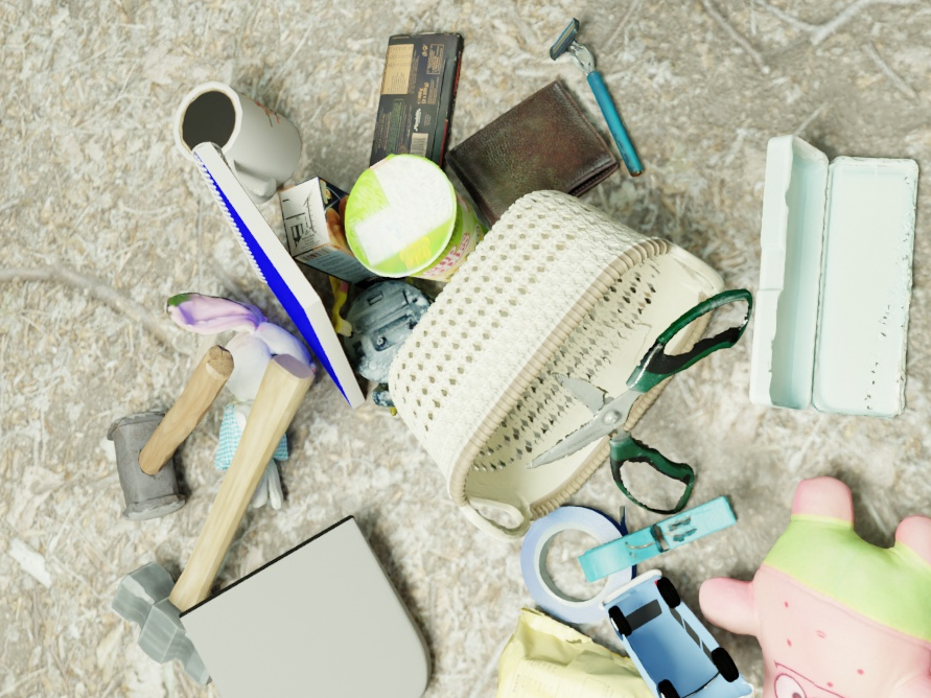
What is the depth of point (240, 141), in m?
0.849
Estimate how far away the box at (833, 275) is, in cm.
70.3
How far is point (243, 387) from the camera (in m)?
0.801
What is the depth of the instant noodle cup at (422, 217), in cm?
79.9
